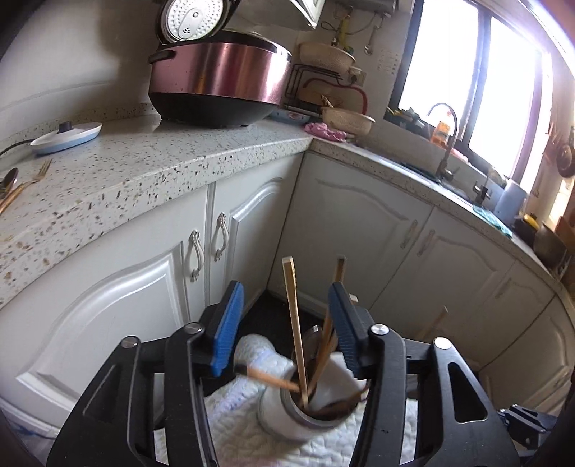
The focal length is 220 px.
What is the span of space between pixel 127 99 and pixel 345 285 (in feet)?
3.307

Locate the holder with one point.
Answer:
(306, 413)

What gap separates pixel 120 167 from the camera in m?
0.176

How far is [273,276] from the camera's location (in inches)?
38.63

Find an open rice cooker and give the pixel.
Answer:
(219, 83)

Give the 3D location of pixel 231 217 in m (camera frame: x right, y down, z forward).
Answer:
(-0.103, -0.036, 0.429)

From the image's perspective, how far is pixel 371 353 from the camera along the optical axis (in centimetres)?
6.8

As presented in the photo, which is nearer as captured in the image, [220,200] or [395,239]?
[220,200]

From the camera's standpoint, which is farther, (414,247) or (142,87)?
(414,247)

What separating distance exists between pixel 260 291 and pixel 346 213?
20.16 inches

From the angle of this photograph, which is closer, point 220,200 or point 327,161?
point 220,200

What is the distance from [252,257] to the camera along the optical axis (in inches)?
26.13

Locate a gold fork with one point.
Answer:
(32, 180)

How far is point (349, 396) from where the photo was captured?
0.180 metres

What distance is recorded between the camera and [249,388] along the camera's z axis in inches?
10.42

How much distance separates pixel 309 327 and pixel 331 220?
51.3cm

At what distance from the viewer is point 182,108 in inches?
14.42

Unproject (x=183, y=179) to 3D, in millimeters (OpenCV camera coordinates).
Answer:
(-114, -63, 229)

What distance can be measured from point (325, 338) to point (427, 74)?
4.862ft

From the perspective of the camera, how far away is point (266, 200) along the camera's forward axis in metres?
0.570
